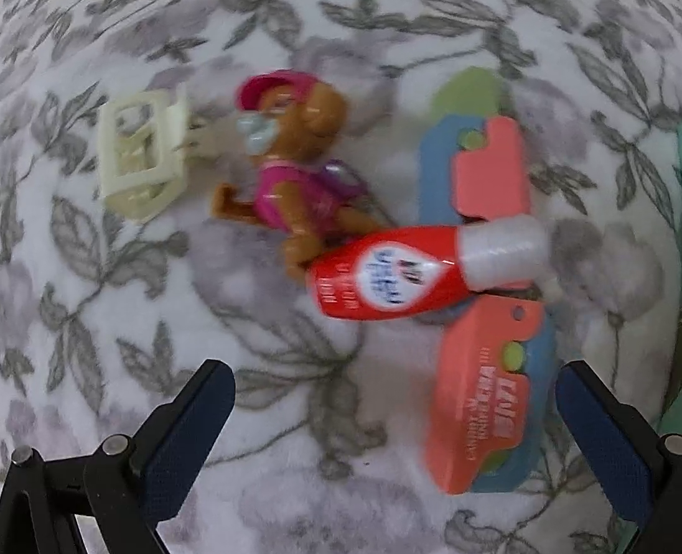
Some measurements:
From the white cap seen at (506, 253), how far is the cream plastic clip seen at (143, 151)?
(A) 14.1 cm
(B) 26.5 cm
(C) 7.5 cm
A
The cream plastic clip seen at (143, 151) — depth?
(A) 13.7 cm
(B) 22.0 cm
A
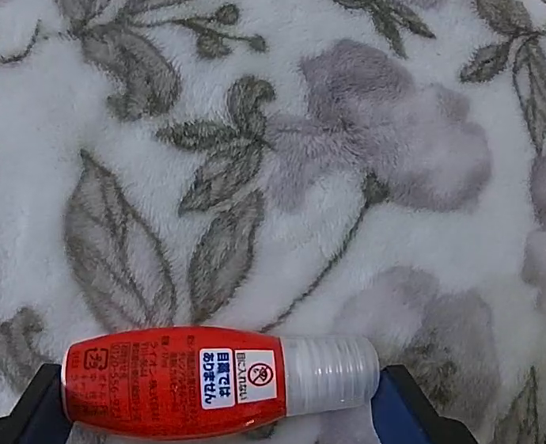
From the floral blanket seen at (222, 58), how far is the small red bottle seen at (214, 384)?
(A) 8.9 cm
(B) 4.6 cm
A
The small red bottle seen at (214, 384) — depth?
(A) 5.1 cm
(B) 10.5 cm
(C) 1.2 cm
(D) 2.4 cm
B
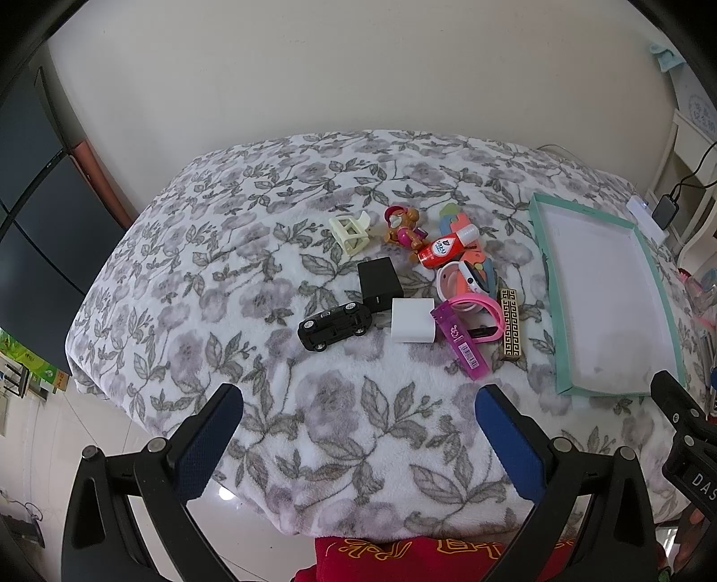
From the surface at (469, 235), how far is the floral blanket seen at (224, 268)?
(A) 33.0 cm
(B) 15.1 cm
A
The floral blanket seen at (224, 268) — depth?
(A) 36.7 cm
(B) 12.4 cm
(C) 17.8 cm
(D) 25.6 cm
A
